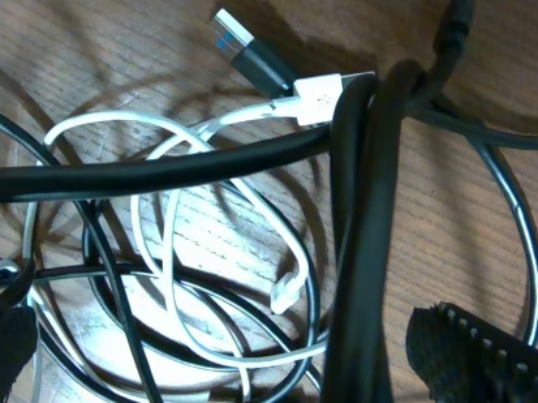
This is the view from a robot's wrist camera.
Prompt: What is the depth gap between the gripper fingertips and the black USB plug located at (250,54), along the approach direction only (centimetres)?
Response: 5.8 centimeters

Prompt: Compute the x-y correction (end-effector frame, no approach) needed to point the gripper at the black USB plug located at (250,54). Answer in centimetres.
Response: right 0.9 centimeters, then up 5.0 centimeters

